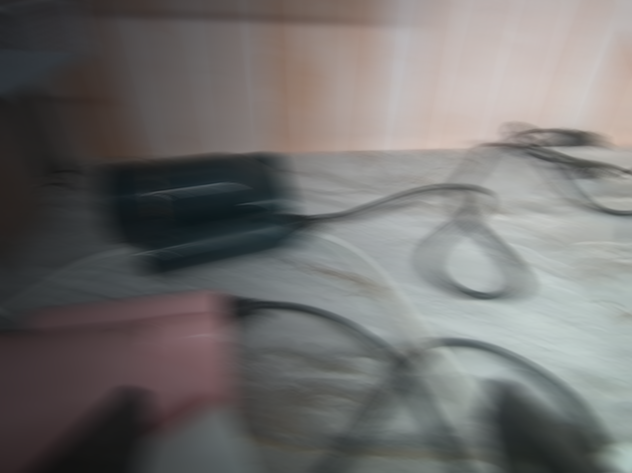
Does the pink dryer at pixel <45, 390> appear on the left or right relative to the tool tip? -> It's left for the pink dryer at pixel <45, 390>.
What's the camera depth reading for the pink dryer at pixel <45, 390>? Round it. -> 6 inches.
